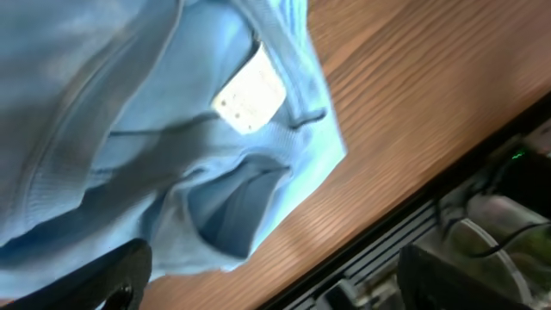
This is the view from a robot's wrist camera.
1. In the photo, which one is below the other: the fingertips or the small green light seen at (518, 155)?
The fingertips appear below the small green light seen at (518, 155) in the photo.
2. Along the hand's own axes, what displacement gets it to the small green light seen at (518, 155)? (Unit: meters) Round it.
You'd move 0.26 meters right, 0.06 meters down and 0.20 meters forward.
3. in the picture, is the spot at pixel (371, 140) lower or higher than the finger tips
In the picture, the spot at pixel (371, 140) appears higher than the finger tips.
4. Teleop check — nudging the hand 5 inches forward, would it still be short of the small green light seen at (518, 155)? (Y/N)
Y
